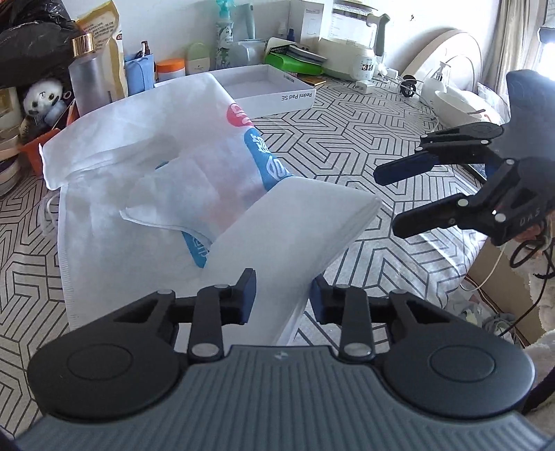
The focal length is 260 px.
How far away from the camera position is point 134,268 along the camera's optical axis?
227mm

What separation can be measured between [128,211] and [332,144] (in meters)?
0.313

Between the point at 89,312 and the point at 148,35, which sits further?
the point at 148,35

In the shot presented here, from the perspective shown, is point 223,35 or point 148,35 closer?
point 148,35

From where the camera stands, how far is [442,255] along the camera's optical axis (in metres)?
0.261

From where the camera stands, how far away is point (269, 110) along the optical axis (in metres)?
0.440

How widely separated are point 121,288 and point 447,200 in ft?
0.927

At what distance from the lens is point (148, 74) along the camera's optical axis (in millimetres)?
409

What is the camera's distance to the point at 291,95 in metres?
0.437

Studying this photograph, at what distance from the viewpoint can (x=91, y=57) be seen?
26.8 centimetres

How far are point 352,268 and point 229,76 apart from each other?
498mm

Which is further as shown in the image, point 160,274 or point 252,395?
point 160,274

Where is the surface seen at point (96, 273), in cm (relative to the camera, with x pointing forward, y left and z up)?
(21.6, 19.0, -6.0)

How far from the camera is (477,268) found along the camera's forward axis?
106.0cm

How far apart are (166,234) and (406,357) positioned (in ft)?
0.834

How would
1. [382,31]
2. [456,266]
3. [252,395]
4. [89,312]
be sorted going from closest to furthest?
[252,395] → [89,312] → [456,266] → [382,31]

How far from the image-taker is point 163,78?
50.7cm

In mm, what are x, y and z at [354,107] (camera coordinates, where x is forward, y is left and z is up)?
(521, -165, 239)

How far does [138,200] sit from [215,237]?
10.9 centimetres

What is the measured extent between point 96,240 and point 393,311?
0.294 m

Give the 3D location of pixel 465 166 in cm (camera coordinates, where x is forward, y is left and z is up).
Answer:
(41.0, -36.6, 9.8)

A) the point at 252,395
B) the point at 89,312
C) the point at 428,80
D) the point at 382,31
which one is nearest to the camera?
the point at 252,395

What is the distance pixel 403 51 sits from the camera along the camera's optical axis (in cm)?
97.0
